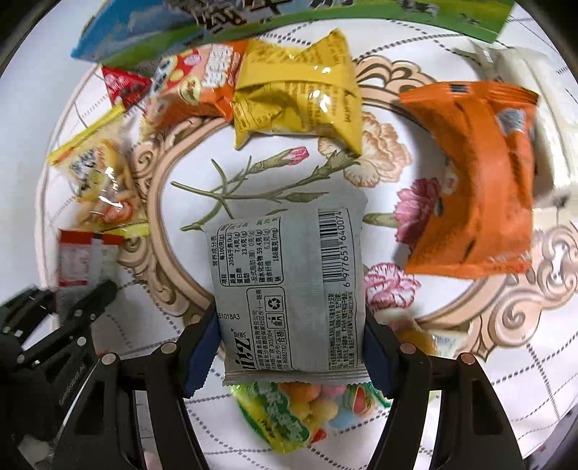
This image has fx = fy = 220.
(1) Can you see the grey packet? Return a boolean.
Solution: True
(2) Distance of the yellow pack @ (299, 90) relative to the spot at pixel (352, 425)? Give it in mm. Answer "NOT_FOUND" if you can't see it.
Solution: ~207 mm.
